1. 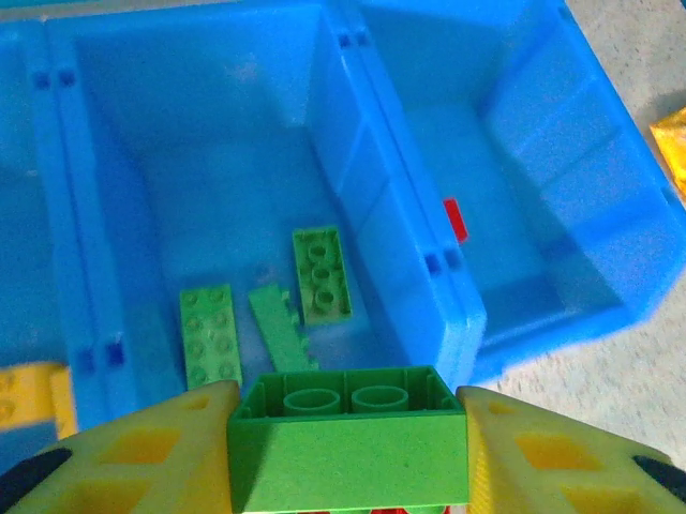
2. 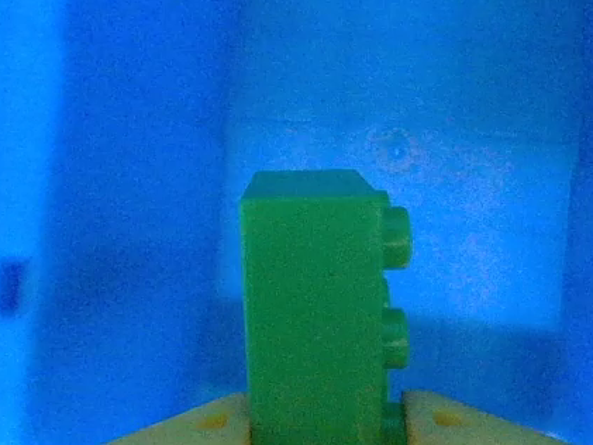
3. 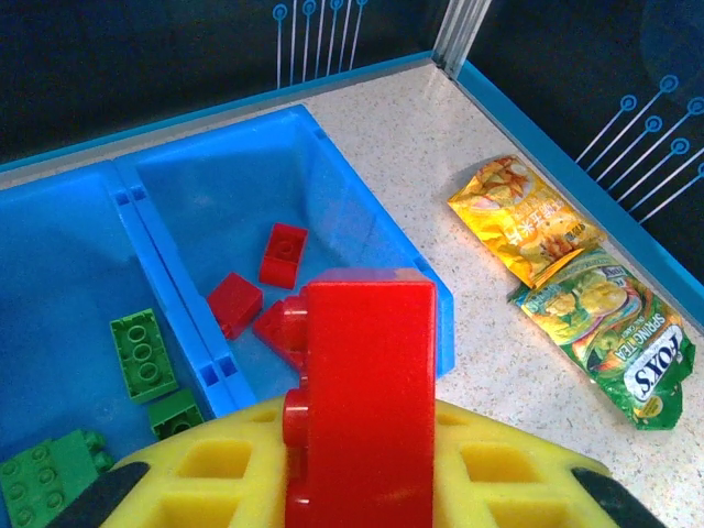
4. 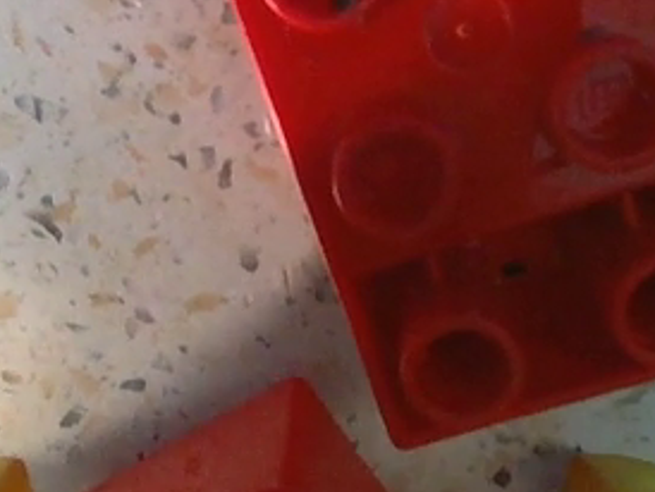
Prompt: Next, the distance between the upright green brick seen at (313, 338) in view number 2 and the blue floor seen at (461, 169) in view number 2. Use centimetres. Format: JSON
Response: {"estimate_cm": 13.7}

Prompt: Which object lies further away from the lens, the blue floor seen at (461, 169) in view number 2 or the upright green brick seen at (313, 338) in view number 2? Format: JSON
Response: {"estimate": "blue floor"}

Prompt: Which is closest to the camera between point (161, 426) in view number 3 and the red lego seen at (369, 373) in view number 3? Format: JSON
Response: {"estimate": "red lego seen at (369, 373) in view number 3"}

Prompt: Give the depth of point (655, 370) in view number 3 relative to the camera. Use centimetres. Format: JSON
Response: {"estimate_cm": 38.3}

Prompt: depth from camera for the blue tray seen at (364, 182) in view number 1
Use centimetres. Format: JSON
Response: {"estimate_cm": 24.3}

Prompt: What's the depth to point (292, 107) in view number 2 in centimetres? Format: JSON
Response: {"estimate_cm": 20.6}

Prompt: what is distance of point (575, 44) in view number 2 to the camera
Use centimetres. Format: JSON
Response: {"estimate_cm": 19.3}

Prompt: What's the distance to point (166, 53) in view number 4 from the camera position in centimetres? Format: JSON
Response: {"estimate_cm": 8.8}

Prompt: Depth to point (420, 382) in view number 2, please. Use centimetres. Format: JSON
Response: {"estimate_cm": 19.8}

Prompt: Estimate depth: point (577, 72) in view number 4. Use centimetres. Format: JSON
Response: {"estimate_cm": 6.6}

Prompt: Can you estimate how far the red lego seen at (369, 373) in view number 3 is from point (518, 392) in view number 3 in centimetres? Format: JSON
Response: {"estimate_cm": 35.9}

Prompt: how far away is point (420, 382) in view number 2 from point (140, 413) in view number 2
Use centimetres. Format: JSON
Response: {"estimate_cm": 9.9}

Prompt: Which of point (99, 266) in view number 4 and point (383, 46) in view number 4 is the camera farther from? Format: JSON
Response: {"estimate": "point (99, 266) in view number 4"}

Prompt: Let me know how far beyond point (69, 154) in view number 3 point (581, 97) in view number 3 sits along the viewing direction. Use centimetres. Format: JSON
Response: {"estimate_cm": 8.6}

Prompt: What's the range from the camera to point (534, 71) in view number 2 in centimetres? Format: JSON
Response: {"estimate_cm": 19.5}

